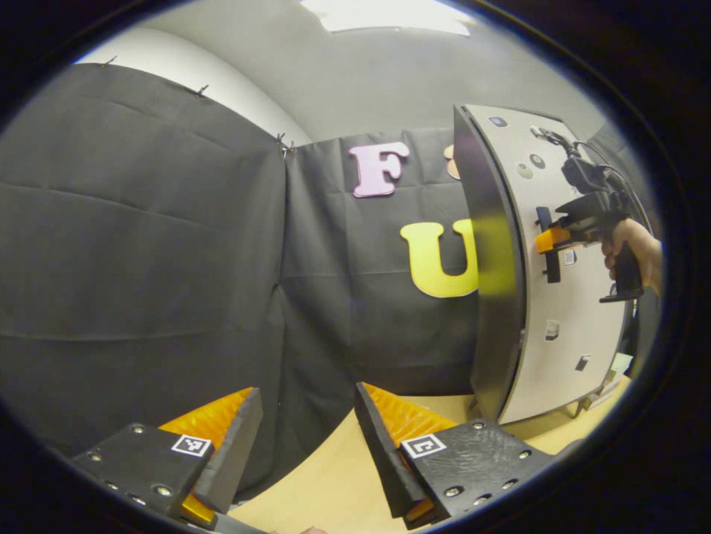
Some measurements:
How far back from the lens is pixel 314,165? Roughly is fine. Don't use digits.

One hundred three centimetres

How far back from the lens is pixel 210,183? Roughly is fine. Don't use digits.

Sixty-five centimetres

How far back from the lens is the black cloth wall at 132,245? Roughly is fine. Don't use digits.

Thirty-nine centimetres

